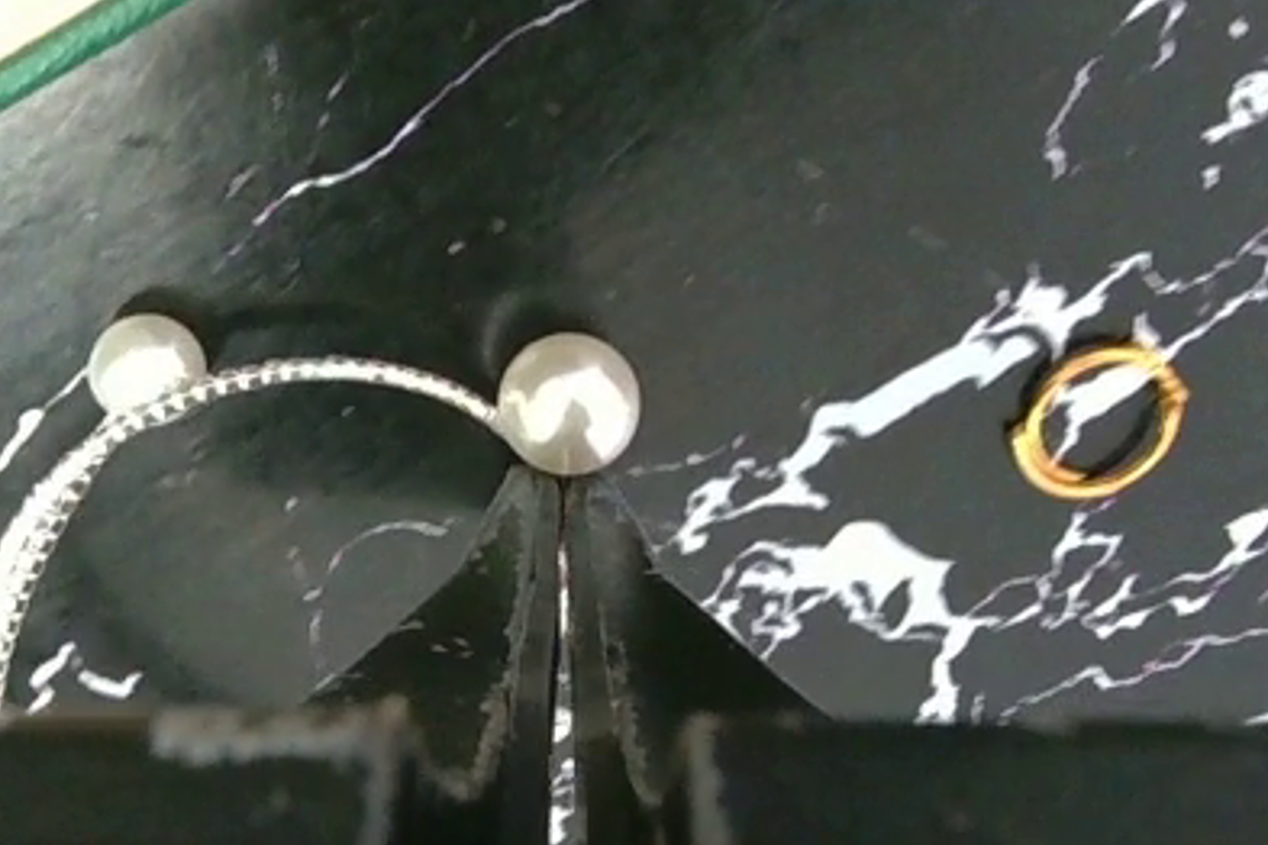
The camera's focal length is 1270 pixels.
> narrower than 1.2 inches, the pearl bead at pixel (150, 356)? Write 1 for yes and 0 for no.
1
